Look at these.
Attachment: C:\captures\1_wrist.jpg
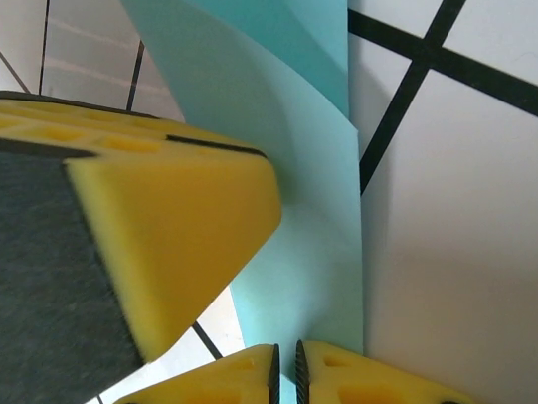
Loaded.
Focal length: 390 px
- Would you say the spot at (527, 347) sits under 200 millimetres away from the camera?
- yes
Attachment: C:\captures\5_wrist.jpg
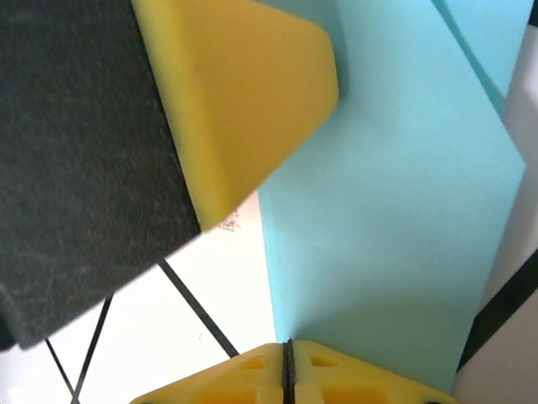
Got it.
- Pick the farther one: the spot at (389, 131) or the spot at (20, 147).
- Probably the spot at (389, 131).
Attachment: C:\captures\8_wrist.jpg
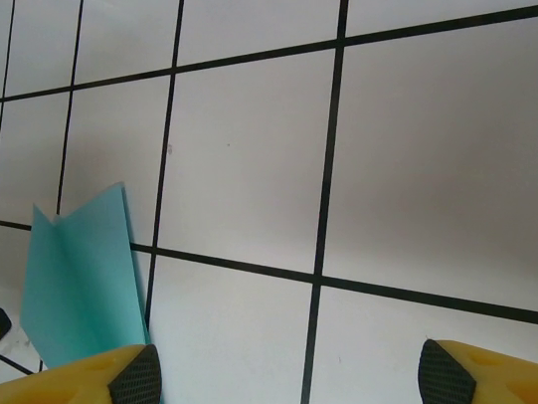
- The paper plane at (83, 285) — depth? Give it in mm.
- Roughly 247 millimetres.
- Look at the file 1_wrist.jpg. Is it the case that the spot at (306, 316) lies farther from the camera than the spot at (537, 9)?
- yes
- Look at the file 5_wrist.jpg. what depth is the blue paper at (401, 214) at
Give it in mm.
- The blue paper at (401, 214) sits about 76 millimetres away.
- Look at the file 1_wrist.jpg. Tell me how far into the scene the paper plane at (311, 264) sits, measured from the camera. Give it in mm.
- Approximately 89 millimetres.
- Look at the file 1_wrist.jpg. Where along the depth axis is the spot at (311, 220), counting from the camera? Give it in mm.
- 88 millimetres or so.
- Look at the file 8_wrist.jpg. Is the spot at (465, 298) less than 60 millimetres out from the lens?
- no
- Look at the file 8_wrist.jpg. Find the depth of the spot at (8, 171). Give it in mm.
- About 316 millimetres.
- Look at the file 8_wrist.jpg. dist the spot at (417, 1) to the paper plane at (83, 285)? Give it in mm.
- approx 237 millimetres
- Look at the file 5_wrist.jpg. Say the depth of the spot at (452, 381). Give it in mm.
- Looks like 71 millimetres.
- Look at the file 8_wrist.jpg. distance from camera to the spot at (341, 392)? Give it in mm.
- 152 millimetres.
